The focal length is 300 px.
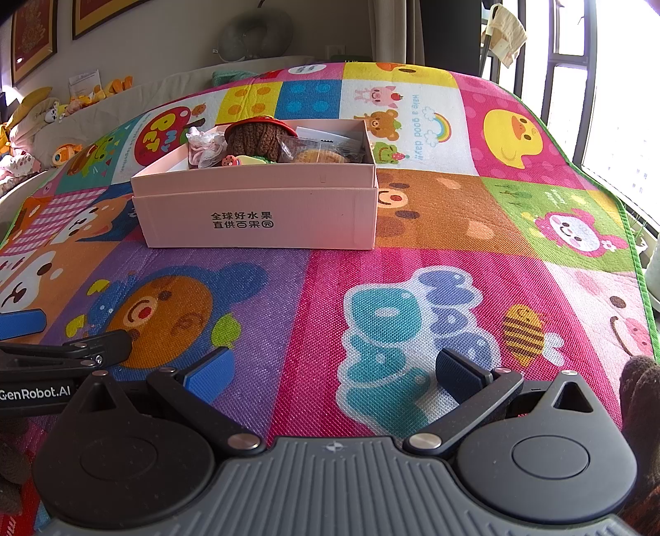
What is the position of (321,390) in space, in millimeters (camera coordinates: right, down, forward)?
(-6, 54, 141)

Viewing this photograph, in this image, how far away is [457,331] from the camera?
0.168m

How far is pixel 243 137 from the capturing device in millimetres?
257

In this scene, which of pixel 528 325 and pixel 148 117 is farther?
pixel 148 117

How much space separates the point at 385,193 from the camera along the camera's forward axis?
1.043 feet

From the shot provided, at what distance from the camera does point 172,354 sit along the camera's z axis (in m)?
0.155

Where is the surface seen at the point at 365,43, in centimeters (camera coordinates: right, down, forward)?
(12.9, -95.3, 97.3)

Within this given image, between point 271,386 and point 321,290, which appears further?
point 321,290

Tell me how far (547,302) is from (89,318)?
13.17 inches

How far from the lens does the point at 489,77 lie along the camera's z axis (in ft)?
8.528

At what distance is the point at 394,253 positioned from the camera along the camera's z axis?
0.751ft

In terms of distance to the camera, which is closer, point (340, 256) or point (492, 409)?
point (492, 409)

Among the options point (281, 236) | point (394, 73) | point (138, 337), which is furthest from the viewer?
point (394, 73)

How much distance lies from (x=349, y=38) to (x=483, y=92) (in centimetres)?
89.1

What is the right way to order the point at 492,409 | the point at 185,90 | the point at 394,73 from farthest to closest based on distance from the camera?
the point at 185,90 → the point at 394,73 → the point at 492,409

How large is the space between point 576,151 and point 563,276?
2.621m

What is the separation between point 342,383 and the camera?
14.4 cm

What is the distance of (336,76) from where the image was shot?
1.437 feet

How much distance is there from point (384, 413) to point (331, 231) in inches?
5.22

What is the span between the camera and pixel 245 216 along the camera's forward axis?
0.213 meters

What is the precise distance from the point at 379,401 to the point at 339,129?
0.311m

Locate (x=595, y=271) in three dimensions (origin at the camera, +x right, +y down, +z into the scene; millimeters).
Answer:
(253, -7, 217)

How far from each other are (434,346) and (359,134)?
10.69 inches
